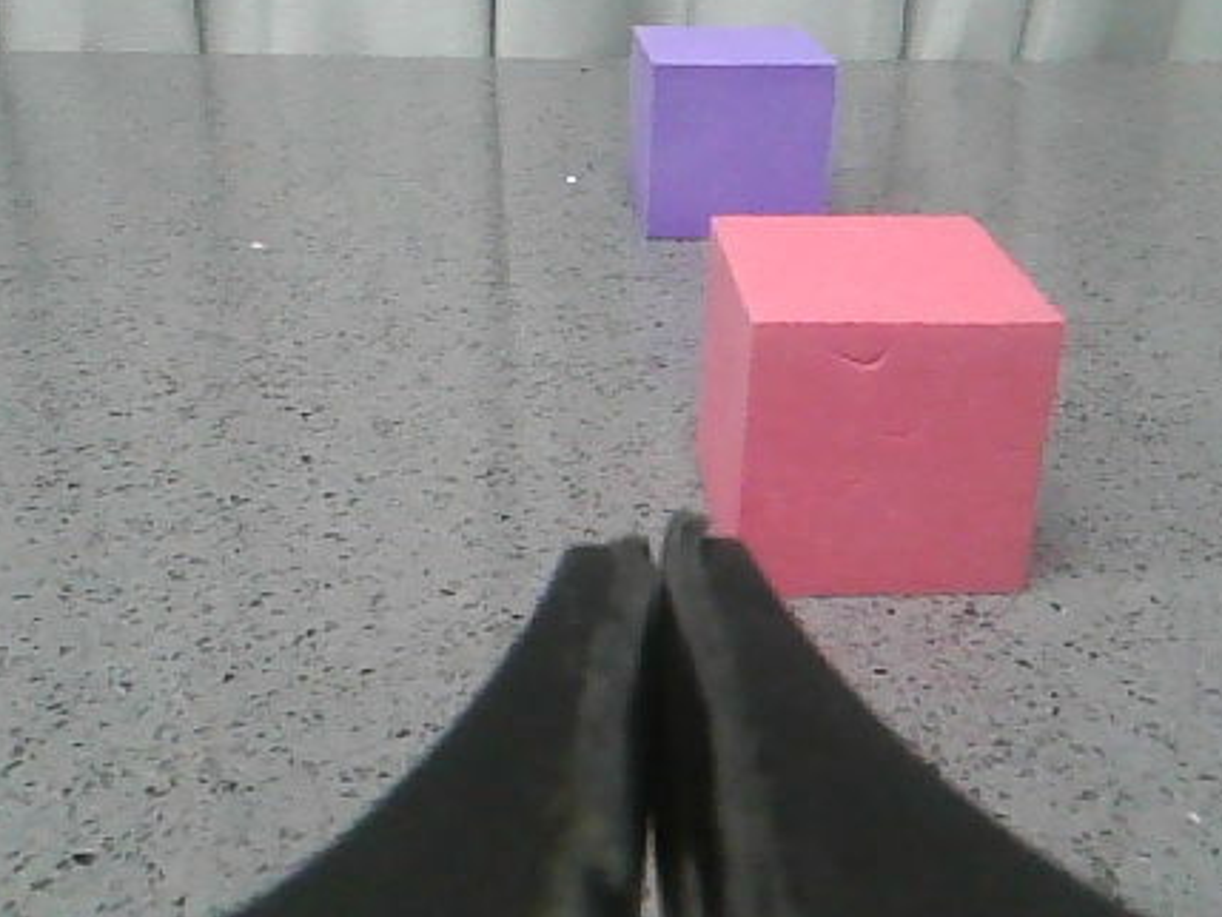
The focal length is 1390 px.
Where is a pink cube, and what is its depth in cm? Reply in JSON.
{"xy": [881, 360], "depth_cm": 25.6}
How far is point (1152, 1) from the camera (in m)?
0.746
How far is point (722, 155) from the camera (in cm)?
45.4
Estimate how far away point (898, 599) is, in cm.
27.7
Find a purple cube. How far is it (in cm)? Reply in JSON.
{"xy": [727, 101], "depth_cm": 44.7}
